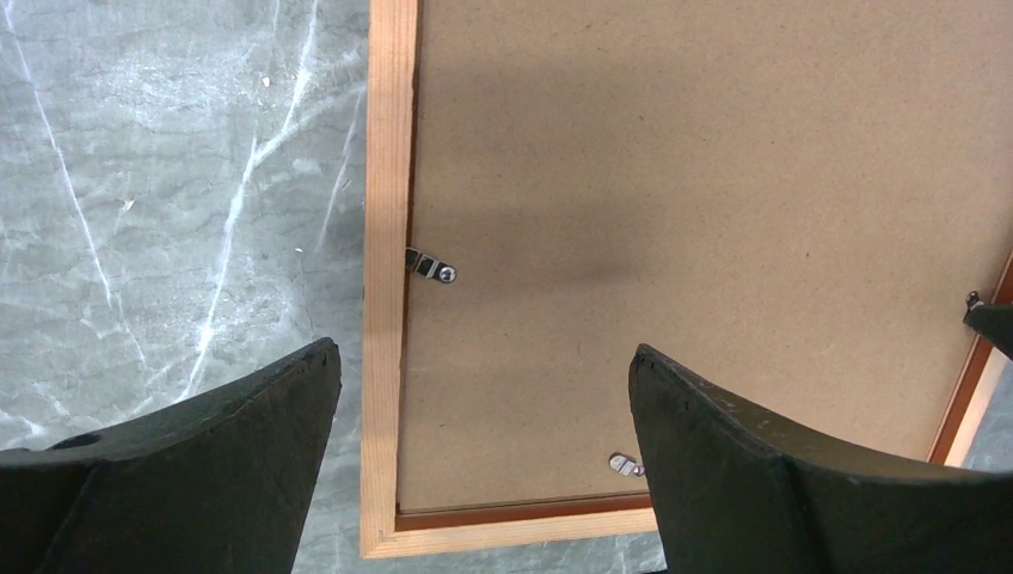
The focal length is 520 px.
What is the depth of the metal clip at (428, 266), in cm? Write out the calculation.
True size ≈ 2.1 cm
Edge pixels: (406, 257), (455, 278)
Apparent size = √((455 − 406)² + (278 − 257)²) = 53 px
Depth = focal length × true size / apparent size = 520 × 2.1 / 53 = 20.6 cm
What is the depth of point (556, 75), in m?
0.191
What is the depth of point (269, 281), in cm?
19.1
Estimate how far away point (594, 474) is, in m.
0.253
